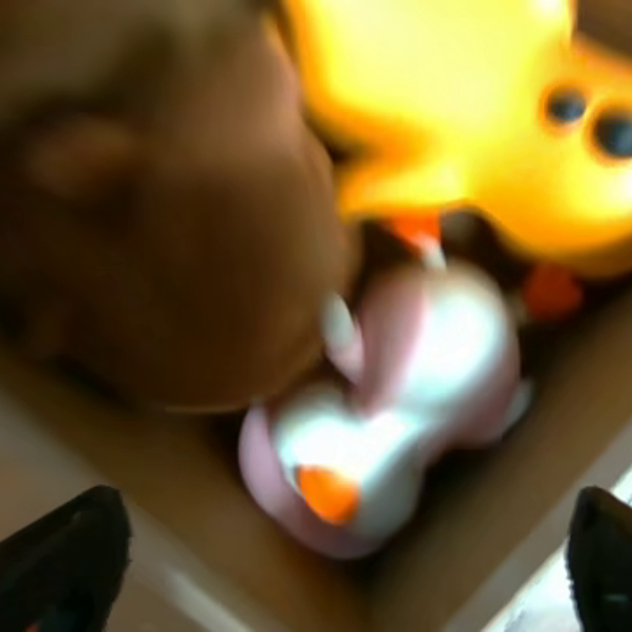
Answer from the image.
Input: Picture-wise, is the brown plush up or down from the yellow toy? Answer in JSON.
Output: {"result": "down"}
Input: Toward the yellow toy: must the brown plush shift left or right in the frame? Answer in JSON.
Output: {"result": "right"}
